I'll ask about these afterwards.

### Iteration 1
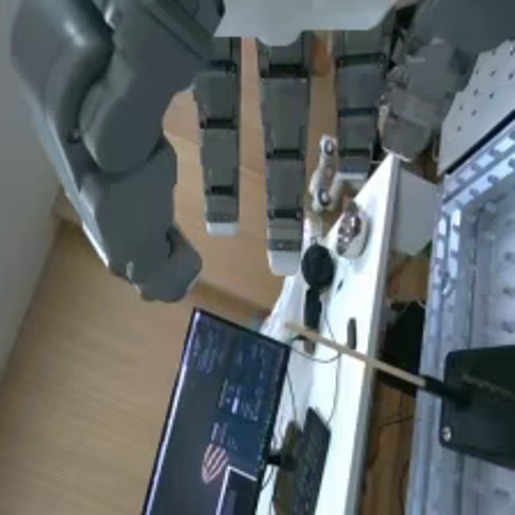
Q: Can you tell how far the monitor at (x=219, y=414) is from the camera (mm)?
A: 966 mm
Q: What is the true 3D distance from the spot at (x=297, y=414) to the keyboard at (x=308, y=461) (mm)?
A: 230 mm
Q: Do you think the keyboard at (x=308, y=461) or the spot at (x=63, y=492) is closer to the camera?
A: the keyboard at (x=308, y=461)
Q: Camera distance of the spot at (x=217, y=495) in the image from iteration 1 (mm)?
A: 929 mm

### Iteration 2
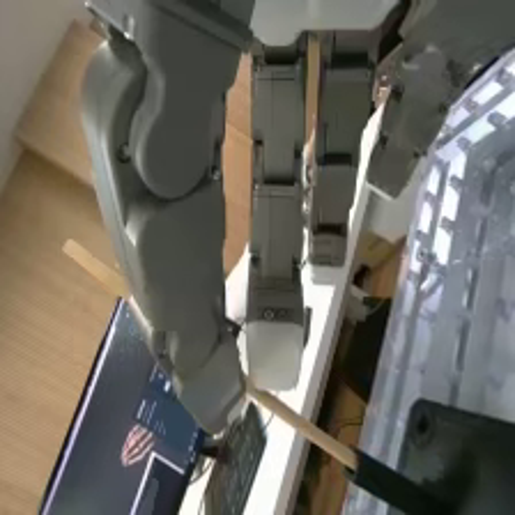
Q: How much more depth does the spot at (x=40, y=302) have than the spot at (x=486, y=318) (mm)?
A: 2159 mm
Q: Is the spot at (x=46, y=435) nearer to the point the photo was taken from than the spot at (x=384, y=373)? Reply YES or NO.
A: NO

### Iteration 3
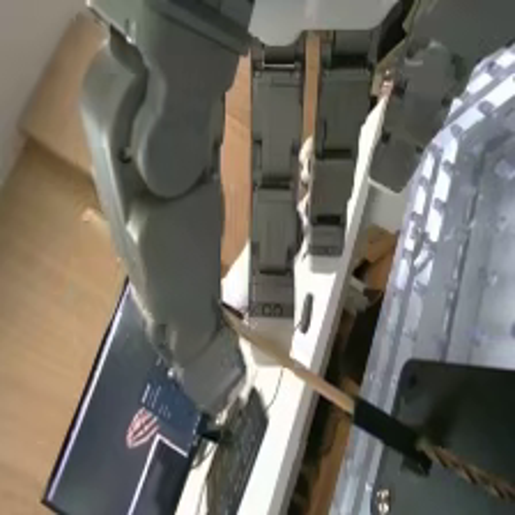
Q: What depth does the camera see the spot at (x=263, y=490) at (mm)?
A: 526 mm
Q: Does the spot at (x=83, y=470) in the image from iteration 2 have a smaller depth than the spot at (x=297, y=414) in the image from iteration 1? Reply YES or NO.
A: YES
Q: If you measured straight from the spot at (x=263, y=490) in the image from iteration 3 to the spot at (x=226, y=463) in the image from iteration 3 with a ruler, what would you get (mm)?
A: 256 mm
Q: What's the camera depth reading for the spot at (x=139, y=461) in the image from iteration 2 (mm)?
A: 797 mm
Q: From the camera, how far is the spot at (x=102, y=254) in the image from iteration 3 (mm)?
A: 2470 mm
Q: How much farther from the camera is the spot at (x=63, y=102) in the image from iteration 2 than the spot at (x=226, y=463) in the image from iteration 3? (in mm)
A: 1594 mm
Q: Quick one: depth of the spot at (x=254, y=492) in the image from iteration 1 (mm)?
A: 925 mm
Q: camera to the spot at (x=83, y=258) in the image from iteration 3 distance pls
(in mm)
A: 2435 mm
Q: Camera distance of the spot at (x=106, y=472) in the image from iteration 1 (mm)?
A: 2395 mm
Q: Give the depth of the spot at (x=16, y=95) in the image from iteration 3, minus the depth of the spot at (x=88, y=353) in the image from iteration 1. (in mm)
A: -343 mm
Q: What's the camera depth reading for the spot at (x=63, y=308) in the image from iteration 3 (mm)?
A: 2368 mm
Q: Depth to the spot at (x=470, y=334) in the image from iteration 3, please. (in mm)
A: 176 mm
